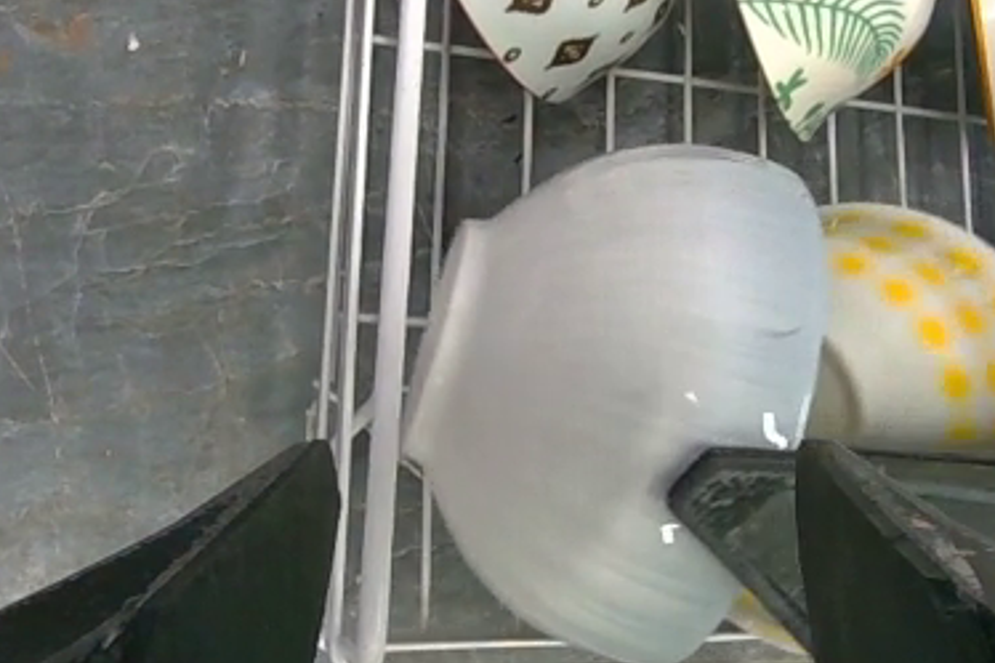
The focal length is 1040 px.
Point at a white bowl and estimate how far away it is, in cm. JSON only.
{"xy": [629, 320], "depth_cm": 19.2}
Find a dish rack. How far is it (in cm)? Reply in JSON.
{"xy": [440, 134], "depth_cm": 34.6}
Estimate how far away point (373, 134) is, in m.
0.34
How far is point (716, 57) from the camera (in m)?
0.38
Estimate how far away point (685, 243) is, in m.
0.20
